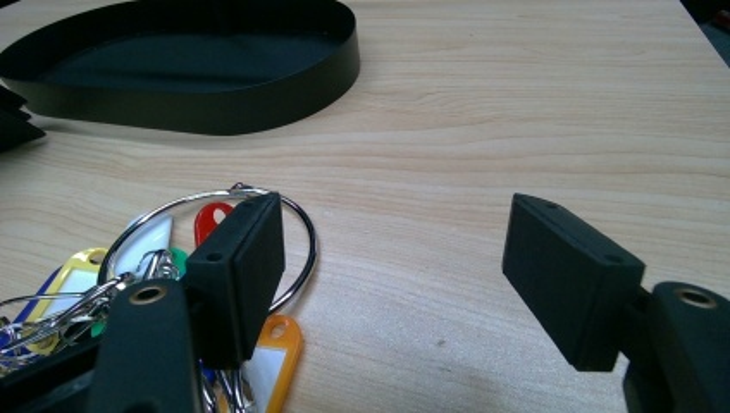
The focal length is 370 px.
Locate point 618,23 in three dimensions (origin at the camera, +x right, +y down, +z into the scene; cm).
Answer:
(19.4, -14.0, 28.2)

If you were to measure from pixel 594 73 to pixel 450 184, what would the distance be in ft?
0.47

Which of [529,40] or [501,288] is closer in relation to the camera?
[501,288]

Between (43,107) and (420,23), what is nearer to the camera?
(43,107)

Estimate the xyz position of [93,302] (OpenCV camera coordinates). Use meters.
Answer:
(-0.098, 0.034, 0.134)

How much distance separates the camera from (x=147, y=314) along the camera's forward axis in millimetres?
62

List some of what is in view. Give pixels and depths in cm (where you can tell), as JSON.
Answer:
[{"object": "tray wall", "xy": [214, 107], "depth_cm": 21.7}, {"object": "key ring", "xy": [296, 229]}]

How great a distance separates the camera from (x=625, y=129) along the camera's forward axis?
19.5cm

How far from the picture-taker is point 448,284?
0.470 ft

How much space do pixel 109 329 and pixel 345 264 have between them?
102 millimetres

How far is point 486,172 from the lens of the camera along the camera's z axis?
0.18 meters

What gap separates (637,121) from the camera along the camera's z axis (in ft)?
0.65

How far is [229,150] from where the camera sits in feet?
0.72

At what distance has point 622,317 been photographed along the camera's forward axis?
69 mm

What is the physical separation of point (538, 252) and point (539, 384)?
5.5 centimetres

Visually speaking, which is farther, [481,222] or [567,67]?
[567,67]

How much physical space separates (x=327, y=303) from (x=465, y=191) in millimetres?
83

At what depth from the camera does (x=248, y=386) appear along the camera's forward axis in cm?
11.8
